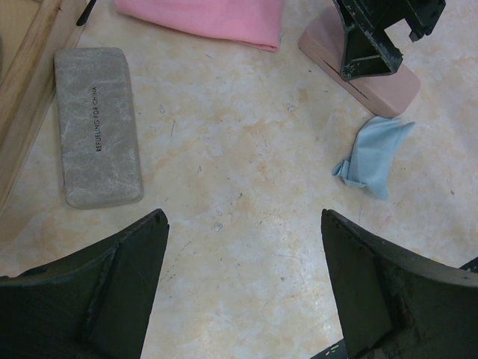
farther one between the grey felt case at (100,153) and the pink cloth at (249,22) ... pink cloth
the grey felt case at (100,153) width estimate (centimeters) ... 6.7
the light-blue cloth at (379,138) depth (from camera) (centimeters) ... 36.9
